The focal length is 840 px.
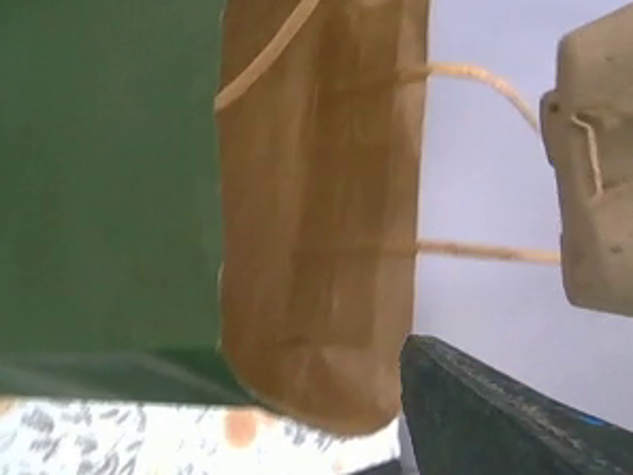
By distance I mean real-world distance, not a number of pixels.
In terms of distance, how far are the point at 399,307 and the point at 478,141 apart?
53.7cm

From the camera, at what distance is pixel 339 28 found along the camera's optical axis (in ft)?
1.258

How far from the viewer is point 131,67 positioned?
27.8 cm

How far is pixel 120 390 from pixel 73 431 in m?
0.237

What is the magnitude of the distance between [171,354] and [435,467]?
0.123m

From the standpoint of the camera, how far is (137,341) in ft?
0.809

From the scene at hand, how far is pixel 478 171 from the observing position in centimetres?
83.9

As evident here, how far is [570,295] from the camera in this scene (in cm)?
20.9

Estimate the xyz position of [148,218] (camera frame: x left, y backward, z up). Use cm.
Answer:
(5.2, -25.5, 0.6)

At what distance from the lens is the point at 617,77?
7.80 inches

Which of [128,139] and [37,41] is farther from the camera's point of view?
[37,41]

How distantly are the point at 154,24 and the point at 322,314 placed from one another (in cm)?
13.4

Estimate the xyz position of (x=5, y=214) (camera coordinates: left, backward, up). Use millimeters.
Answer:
(118, -305, 9)

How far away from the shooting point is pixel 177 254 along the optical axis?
244mm

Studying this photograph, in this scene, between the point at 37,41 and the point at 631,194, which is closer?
the point at 631,194

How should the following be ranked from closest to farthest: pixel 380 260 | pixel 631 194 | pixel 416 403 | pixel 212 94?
pixel 416 403
pixel 631 194
pixel 212 94
pixel 380 260

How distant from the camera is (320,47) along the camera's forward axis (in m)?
0.387

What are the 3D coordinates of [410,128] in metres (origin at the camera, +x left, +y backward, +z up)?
(-0.036, -0.350, 0.044)

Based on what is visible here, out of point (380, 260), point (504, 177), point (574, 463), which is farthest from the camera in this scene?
point (504, 177)

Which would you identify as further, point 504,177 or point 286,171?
point 504,177

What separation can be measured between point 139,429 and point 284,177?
0.263m

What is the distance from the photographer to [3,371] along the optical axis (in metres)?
0.306

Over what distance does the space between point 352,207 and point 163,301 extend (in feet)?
0.414
